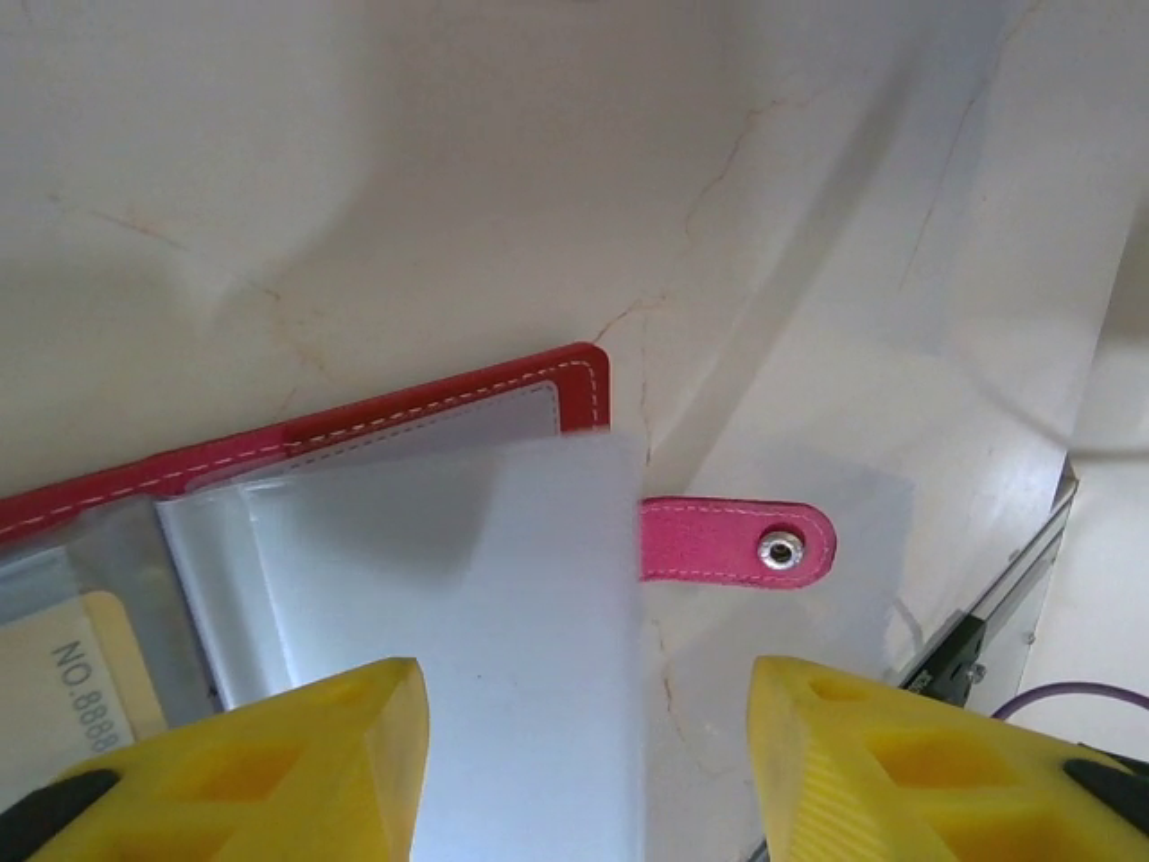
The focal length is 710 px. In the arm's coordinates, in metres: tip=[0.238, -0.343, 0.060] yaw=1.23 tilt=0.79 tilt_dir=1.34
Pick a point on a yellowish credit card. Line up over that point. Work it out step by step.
Yellowish credit card: at (63, 674)
Going straight down, the gripper lands at: (454, 602)
Offset right in the picture ≈ -0.050 m
Offset up in the picture ≈ 0.015 m, after correcting for the viewing angle (in raw pixels, the point is below the landing spot)
Picture right, in the arm's axes = (cos(yaw), sin(yaw)) = (cos(1.23), sin(1.23)) = (0.334, 0.942)
Picture up, in the arm's axes = (-sin(yaw), cos(yaw)) = (-0.942, 0.334)
Move = offset right * picture right + offset up * picture up = -0.050 * (0.334, 0.942) + 0.015 * (-0.942, 0.334) = (-0.031, -0.042) m
Target = tip + move = (0.238, -0.343) + (-0.031, -0.042) = (0.207, -0.385) m
Length of the move = sqrt((-0.031)^2 + (-0.042)^2) = 0.052 m
Lined up before the move (within 0.02 m)? 0.052 >= 0.02, so no
